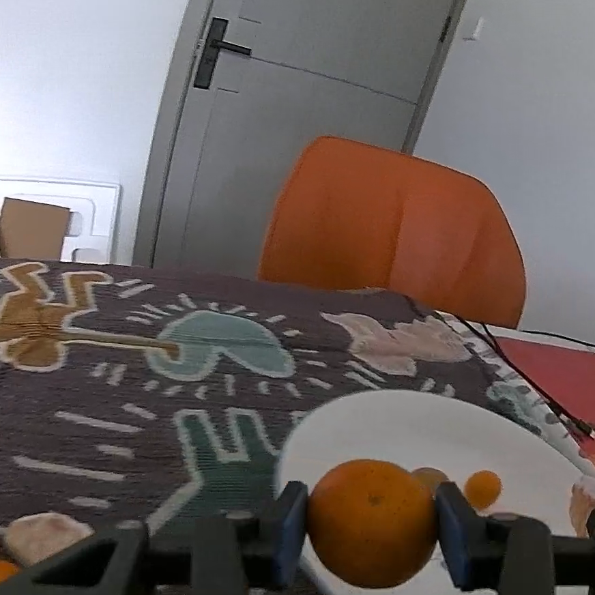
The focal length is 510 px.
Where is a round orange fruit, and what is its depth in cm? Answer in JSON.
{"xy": [372, 523], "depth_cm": 12.1}
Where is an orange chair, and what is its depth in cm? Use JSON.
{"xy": [395, 232], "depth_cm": 83.4}
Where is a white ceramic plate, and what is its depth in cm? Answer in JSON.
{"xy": [422, 430], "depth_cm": 32.7}
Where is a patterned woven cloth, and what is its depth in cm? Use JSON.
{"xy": [40, 382], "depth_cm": 27.4}
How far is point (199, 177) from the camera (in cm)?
149.5
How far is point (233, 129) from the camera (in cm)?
145.1
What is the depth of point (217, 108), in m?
1.39
